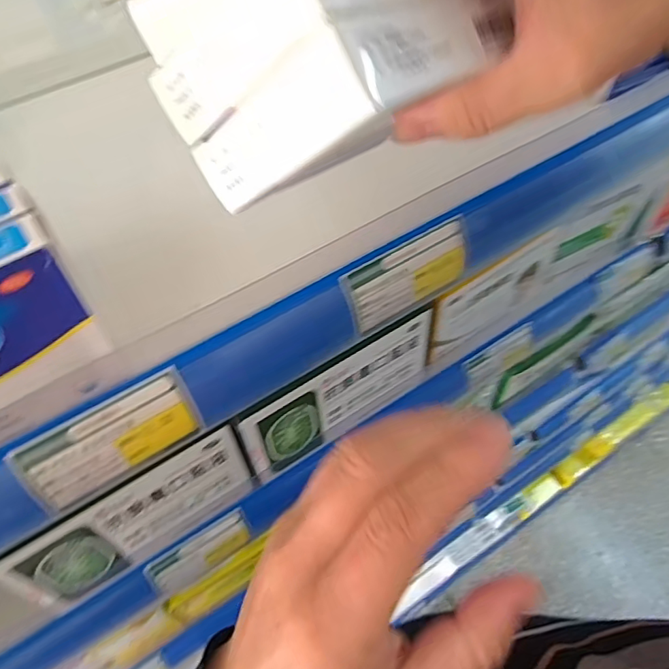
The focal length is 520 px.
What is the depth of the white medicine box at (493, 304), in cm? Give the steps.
Edges: (430, 341), (559, 238)
True size: about 12.6 cm
Apparent size = sqrt((559 - 430)^2 + (341 - 238)^2) = 165 px
Distance from the camera = focal length * true size / apparent size = 520 * 12.6 / 165 = 39.7 cm
